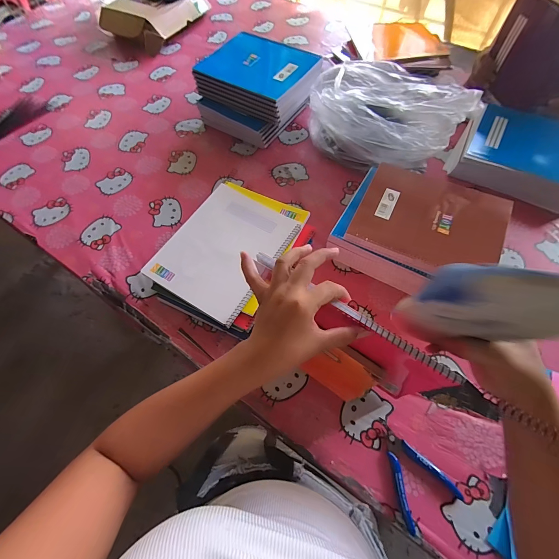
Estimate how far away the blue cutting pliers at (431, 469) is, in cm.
41.0
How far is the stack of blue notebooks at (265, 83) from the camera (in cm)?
73.6
